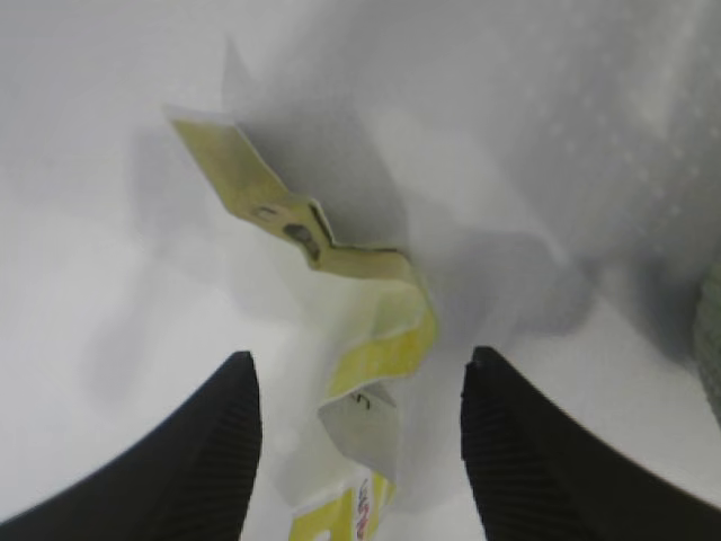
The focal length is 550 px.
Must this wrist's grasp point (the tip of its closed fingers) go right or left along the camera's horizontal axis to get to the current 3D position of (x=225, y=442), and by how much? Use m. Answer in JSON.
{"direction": "left", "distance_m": 0.022}

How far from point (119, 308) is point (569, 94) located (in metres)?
0.128

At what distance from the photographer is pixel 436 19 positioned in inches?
5.27

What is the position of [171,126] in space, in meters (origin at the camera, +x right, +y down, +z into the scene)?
(-0.049, -0.032, 0.143)

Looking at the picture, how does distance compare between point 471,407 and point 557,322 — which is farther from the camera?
point 557,322

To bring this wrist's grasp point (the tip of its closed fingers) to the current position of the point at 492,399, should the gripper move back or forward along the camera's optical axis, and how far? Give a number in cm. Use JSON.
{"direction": "back", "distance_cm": 2.5}

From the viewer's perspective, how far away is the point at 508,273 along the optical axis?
140 mm

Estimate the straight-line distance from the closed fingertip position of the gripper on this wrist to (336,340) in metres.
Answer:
0.026

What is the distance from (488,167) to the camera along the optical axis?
137mm

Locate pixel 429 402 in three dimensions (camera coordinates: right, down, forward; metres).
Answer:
(0.018, 0.041, 0.146)

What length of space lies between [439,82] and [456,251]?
0.138 ft

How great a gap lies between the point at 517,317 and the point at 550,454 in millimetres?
66

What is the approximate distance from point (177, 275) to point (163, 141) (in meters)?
0.035

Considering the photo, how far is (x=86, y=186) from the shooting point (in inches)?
5.81

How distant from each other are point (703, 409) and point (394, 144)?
102 mm

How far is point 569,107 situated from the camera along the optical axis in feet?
0.438

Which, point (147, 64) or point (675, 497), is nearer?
point (675, 497)

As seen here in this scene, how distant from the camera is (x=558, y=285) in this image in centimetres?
13.9

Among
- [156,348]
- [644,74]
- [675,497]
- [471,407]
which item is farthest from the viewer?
[156,348]

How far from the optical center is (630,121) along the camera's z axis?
13.2 cm

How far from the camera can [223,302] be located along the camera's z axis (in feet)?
0.485

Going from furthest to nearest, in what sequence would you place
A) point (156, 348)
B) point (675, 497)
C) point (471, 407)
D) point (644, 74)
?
point (156, 348)
point (644, 74)
point (471, 407)
point (675, 497)

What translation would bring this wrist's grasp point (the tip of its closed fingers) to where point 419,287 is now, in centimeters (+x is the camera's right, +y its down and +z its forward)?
(1.6, -1.5, 2.1)

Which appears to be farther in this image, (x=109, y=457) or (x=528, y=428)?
(x=109, y=457)

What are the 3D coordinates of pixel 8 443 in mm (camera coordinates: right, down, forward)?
(-101, 56, 159)

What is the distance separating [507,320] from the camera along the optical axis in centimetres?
14.1
